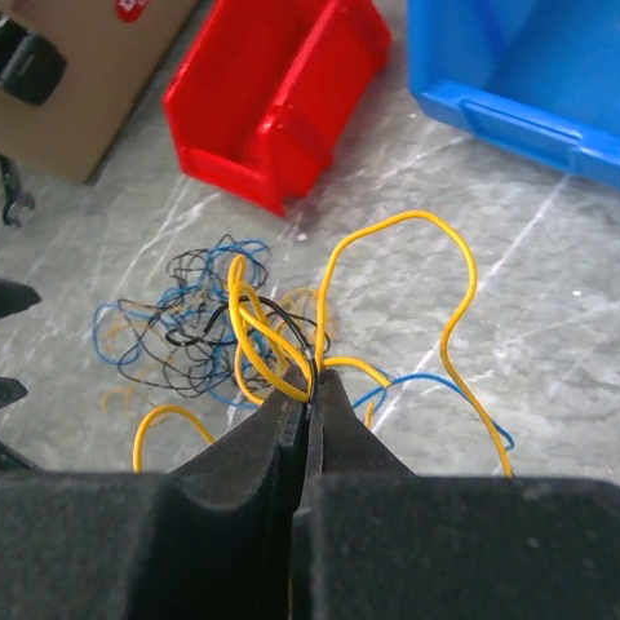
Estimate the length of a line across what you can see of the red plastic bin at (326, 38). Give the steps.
Real span ≈ 13.2 cm
Edges: (196, 42), (346, 123)
Apparent span = √((346 − 196)² + (123 − 42)²) = 170 px
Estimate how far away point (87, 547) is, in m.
0.030
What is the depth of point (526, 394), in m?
0.323
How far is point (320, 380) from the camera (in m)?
0.129
